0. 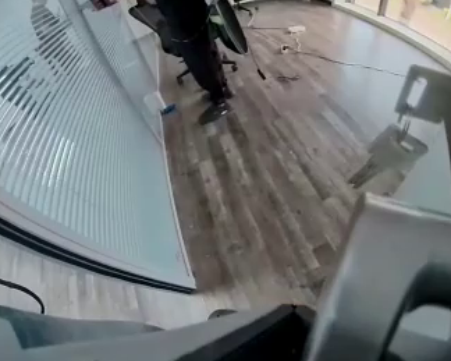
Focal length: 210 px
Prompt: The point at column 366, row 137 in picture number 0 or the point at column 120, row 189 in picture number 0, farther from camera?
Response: The point at column 366, row 137 in picture number 0

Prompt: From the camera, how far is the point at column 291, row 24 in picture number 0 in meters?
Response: About 2.57 m

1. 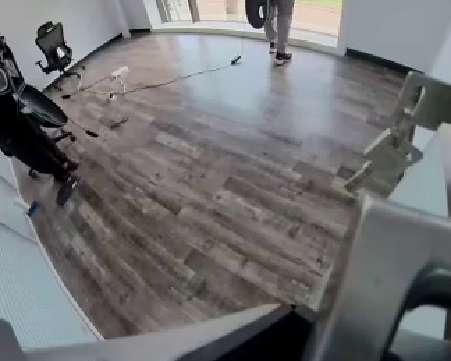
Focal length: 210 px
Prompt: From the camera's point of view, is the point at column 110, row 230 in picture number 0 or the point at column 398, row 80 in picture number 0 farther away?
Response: The point at column 398, row 80 in picture number 0

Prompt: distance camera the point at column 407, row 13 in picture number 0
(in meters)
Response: About 1.84 m

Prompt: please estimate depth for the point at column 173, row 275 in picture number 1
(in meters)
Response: About 1.13 m

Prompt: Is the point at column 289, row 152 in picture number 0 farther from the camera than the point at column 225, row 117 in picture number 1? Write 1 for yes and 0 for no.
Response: 0

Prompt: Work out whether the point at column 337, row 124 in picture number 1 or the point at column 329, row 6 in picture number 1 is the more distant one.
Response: The point at column 329, row 6 in picture number 1

